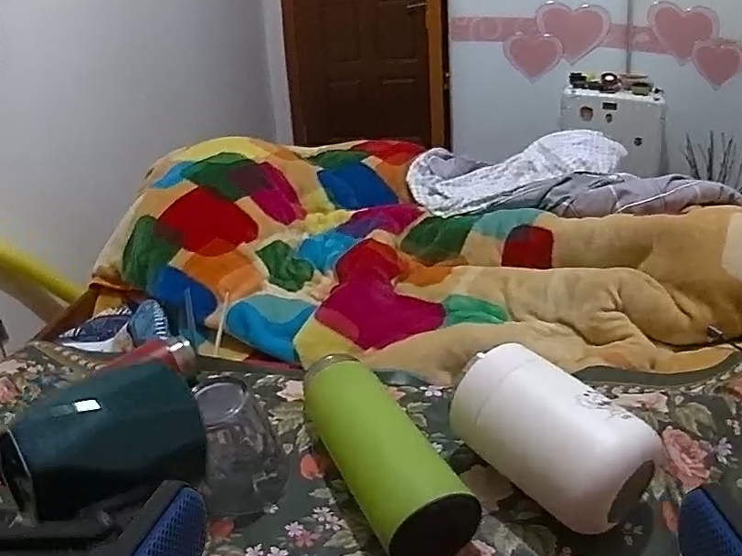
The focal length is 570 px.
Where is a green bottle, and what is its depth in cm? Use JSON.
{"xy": [391, 468], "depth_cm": 33.2}
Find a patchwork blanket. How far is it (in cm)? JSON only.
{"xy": [455, 286], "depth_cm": 79.4}
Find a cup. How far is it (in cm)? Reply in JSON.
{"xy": [108, 436], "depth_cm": 19.1}
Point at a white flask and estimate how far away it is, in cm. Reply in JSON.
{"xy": [556, 450], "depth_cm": 32.3}
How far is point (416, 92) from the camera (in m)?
2.590
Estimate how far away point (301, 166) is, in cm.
107.7
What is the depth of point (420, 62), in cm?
250.3
